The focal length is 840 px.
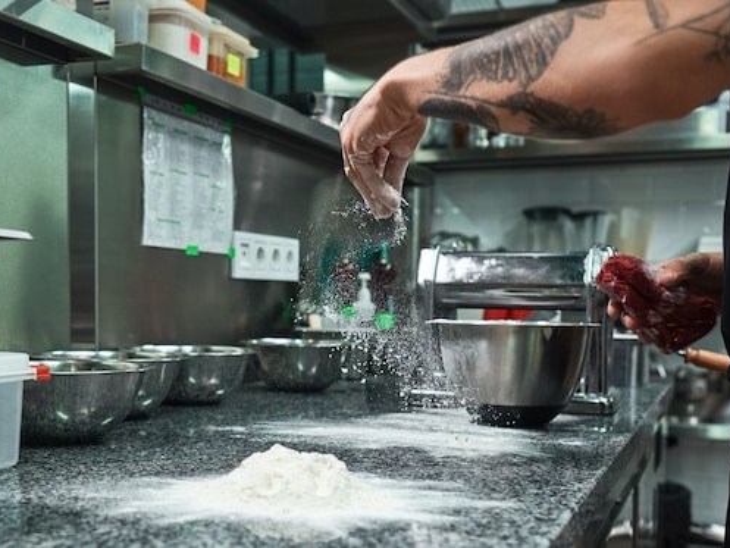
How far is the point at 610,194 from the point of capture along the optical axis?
150 inches

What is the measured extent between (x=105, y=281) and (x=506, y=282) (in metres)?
0.89

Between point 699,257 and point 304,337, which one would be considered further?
point 304,337

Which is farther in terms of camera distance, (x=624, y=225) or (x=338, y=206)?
(x=624, y=225)

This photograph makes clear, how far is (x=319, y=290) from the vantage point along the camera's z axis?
2080 mm

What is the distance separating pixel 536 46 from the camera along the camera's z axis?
80 cm

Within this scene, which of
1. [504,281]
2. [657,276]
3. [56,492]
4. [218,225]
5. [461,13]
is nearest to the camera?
[56,492]

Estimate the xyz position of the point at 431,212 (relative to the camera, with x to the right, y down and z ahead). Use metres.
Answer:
(0.32, -0.30, 4.07)

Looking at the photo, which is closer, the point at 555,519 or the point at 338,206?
the point at 555,519

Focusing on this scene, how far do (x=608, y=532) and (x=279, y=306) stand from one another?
1407 millimetres

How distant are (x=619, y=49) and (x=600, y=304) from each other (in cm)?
110

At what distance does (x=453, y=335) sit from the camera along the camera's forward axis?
150 centimetres

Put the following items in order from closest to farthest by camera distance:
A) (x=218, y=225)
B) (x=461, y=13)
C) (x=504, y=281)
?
(x=504, y=281) → (x=218, y=225) → (x=461, y=13)

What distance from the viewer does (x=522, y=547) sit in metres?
0.77

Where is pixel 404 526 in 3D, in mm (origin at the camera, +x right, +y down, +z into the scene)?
(40, 252, 837)

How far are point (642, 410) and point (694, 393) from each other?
6.19 ft

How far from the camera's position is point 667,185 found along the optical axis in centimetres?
372

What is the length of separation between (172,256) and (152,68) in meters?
0.56

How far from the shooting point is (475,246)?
391 centimetres

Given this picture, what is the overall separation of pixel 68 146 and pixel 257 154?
76 cm

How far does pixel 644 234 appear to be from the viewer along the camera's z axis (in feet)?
12.3

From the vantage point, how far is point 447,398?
1751mm

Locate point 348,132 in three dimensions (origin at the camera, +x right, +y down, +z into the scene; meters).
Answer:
(-0.02, -0.18, 1.05)
